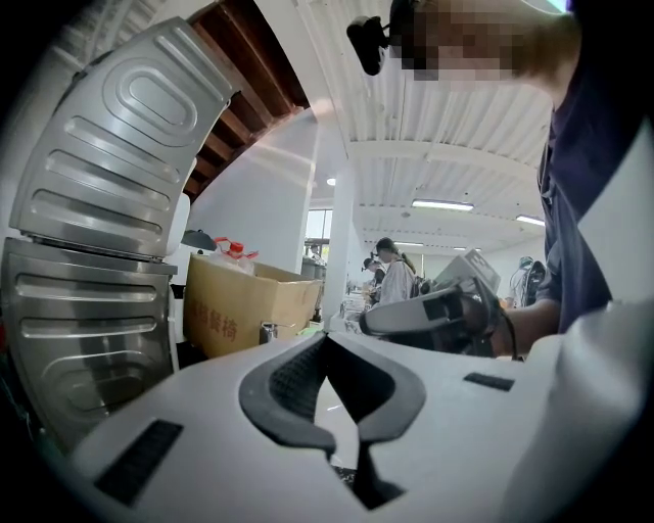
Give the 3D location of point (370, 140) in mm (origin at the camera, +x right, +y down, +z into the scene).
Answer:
(572, -1558, 1689)

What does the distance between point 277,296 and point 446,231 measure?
5028 mm

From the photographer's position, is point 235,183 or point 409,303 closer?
point 409,303

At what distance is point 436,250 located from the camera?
3953mm

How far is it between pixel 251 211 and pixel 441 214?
4.01 metres

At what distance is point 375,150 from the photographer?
1.69 m

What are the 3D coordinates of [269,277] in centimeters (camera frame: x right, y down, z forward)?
(-39.3, 12.5, 101.4)

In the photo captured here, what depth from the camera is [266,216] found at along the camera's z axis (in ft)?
4.05

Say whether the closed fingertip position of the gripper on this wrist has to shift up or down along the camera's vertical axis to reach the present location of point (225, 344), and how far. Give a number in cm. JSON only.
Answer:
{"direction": "down", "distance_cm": 29.0}

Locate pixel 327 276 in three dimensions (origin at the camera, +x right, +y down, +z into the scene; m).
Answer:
(0.009, 0.218, 1.931)

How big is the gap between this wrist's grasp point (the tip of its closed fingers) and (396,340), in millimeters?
63

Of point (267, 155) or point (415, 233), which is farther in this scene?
point (415, 233)

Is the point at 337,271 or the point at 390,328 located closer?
the point at 390,328

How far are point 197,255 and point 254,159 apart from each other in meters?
1.31

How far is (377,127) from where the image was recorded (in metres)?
1.46

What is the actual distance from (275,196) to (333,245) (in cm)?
97.4

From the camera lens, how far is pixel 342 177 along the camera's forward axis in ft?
6.78

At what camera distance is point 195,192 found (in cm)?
135.6

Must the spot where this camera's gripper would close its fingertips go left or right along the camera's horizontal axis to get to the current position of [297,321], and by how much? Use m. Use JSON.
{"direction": "left", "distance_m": 0.146}

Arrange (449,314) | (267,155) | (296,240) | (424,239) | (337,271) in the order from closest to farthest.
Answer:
(449,314), (296,240), (267,155), (337,271), (424,239)

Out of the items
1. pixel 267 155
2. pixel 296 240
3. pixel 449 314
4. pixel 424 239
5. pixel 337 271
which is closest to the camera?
pixel 449 314

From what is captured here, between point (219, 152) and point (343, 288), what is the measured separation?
2.03 meters

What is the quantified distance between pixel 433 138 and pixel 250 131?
2.12 meters

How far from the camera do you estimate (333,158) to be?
182.2cm

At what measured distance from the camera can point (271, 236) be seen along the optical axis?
3.907ft

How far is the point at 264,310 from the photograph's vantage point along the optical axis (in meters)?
0.50

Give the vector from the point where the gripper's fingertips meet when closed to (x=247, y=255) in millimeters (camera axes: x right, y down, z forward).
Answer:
(-358, -68, 530)
